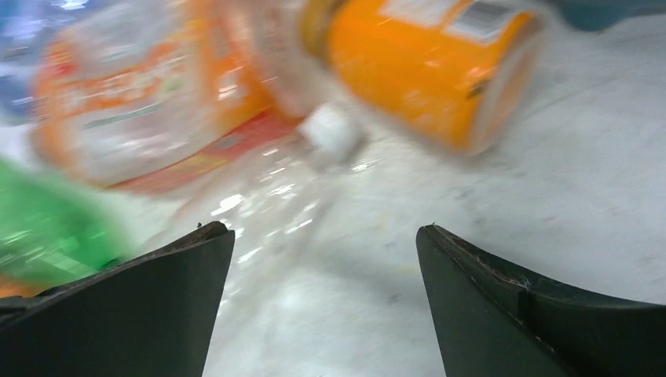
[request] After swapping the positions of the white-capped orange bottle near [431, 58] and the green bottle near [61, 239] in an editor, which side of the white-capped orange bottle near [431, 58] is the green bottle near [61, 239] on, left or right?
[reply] Right
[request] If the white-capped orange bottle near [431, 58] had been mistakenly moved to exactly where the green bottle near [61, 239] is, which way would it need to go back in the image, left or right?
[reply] Right
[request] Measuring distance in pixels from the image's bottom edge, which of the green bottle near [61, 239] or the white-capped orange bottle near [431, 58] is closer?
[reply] The green bottle
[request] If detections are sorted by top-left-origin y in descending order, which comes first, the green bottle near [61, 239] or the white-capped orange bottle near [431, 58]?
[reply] The green bottle
